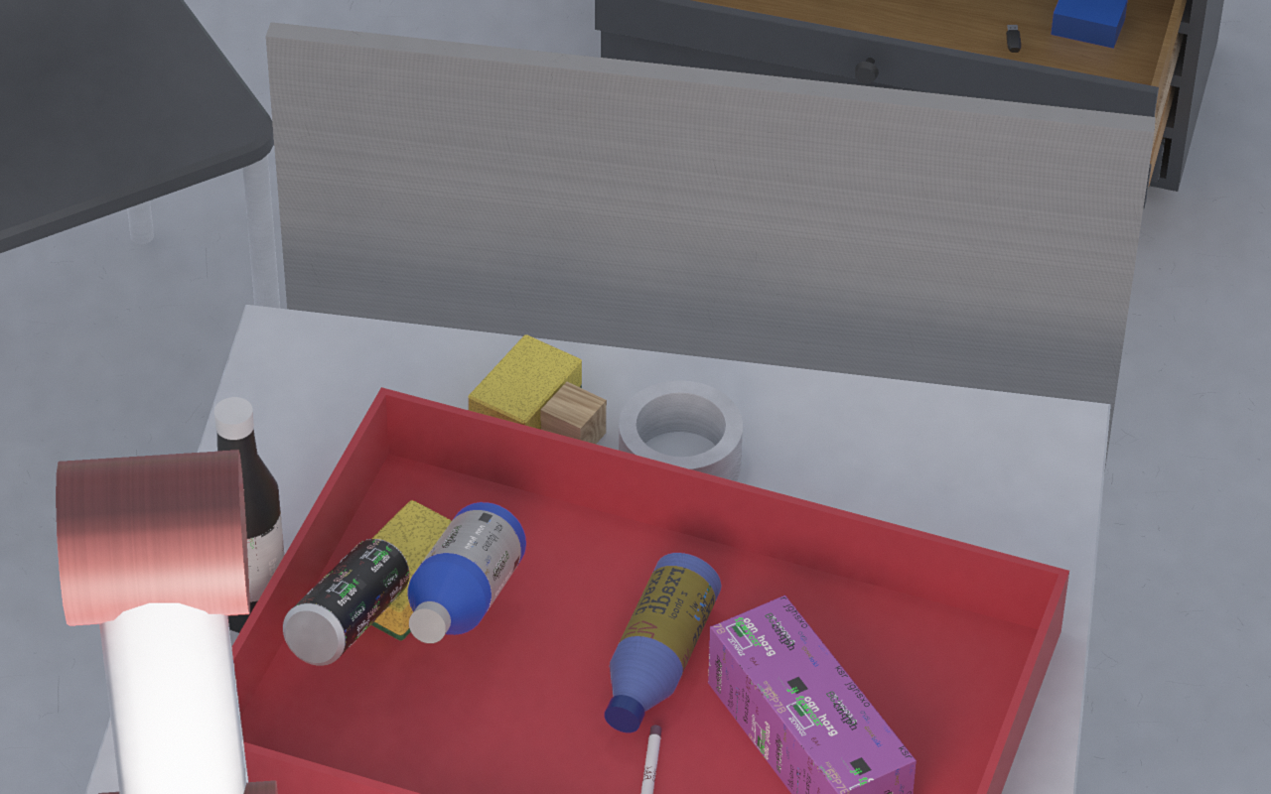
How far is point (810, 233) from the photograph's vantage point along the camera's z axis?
3386 millimetres

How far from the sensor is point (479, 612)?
2934 mm

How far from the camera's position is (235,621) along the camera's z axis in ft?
9.956

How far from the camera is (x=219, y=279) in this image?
14.565 ft

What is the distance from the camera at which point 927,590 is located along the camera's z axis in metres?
3.065

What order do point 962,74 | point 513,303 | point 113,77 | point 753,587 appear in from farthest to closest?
1. point 962,74
2. point 113,77
3. point 513,303
4. point 753,587

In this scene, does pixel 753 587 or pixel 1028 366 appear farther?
pixel 1028 366

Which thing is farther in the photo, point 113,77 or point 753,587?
point 113,77

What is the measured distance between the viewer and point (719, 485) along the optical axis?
306.6cm

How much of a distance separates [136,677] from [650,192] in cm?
129.5

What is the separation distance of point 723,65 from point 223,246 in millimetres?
643

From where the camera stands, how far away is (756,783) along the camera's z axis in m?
2.935

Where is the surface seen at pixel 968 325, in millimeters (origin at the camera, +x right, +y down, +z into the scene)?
(308, -66, 3436)

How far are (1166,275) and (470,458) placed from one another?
1.536 metres

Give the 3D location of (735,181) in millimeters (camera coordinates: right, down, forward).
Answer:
(90, -195, 3354)

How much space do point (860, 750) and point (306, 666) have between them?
46.7 centimetres

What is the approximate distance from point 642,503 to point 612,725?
23.7 centimetres

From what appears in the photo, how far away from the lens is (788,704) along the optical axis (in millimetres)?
2901

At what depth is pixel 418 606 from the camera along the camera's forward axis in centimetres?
290.5

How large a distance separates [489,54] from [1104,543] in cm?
117.0

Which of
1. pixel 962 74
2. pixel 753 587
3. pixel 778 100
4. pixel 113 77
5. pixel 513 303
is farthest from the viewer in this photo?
pixel 962 74

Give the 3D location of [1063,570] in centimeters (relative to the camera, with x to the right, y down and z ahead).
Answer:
(34.6, 14.0, 300.0)
